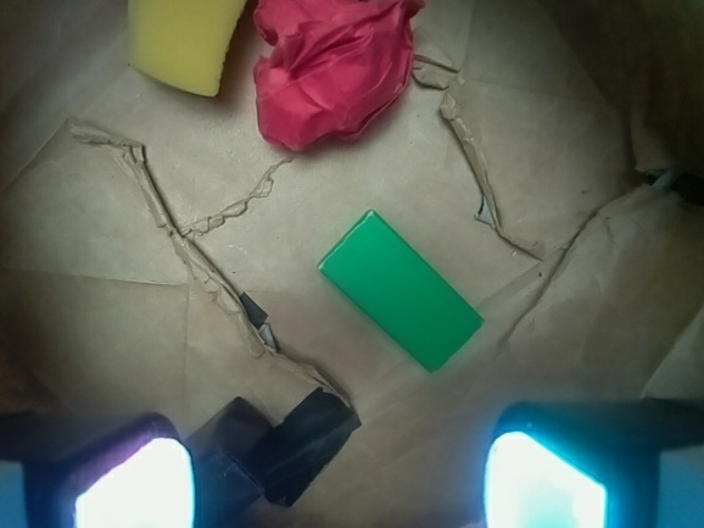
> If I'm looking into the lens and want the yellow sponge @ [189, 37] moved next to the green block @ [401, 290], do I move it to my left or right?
left
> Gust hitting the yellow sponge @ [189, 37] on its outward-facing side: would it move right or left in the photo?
right
